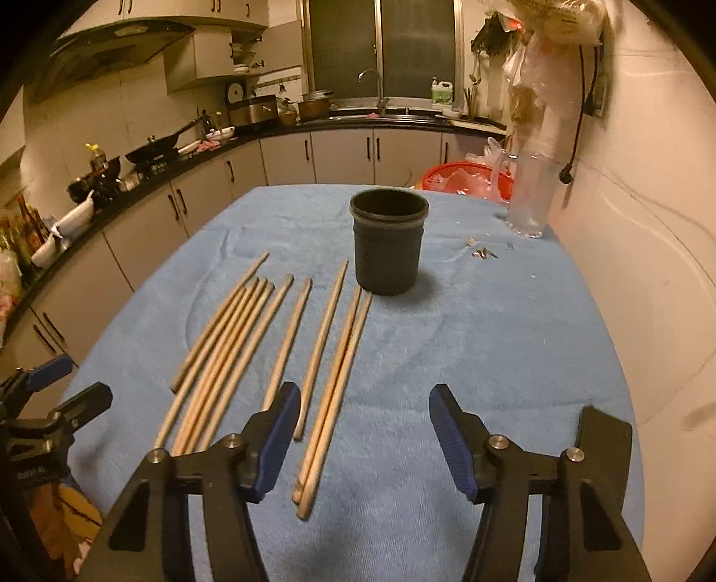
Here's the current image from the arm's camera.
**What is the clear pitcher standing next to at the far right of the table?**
The clear pitcher is next to the red basket.

**What is the distance between the camera and the point at x=483, y=358? Roughly is fine. Say it as you would aloud.**
twenty-five centimetres

**Report the depth value at the red basket at x=470, y=177. Roughly is fine. Say it as you would aloud.**
sixty-eight centimetres

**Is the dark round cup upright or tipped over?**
Upright.

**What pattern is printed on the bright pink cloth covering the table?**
The cloth is blue and looks plain.

